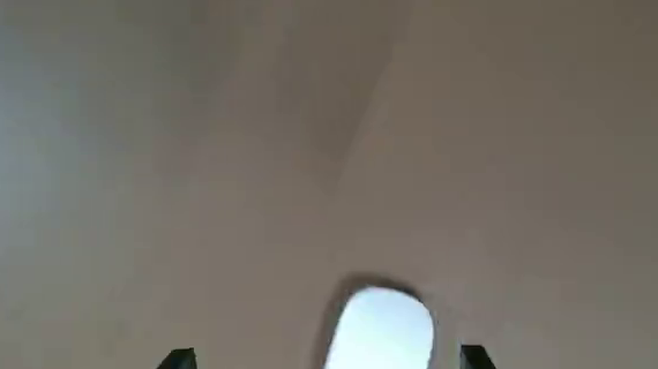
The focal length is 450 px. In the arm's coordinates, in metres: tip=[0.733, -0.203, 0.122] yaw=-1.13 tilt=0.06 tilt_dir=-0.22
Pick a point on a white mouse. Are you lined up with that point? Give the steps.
White mouse: pixel (380, 352)
Going straight down, the gripper lands at: (336, 270)
Error right in the picture ≈ 0.025 m
Error up in the picture ≈ -0.046 m
Picture right, in the arm's axes = (cos(yaw), sin(yaw)) = (cos(-1.13), sin(-1.13)) = (0.427, -0.904)
Picture up, in the arm's axes = (-sin(yaw), cos(yaw)) = (0.904, 0.427)
Move = error right × picture right + error up × picture up = 0.025 × (0.427, -0.904) + (-0.046) × (0.904, 0.427) = (-0.031, -0.042) m
New position = tip + move = (0.733, -0.203) + (-0.031, -0.042) = (0.702, -0.245) m
Distance to move = √((-0.031)² + (-0.042)²) = 0.052 m
Lined up (within 0.02 m)? 0.052 ≥ 0.02, so no
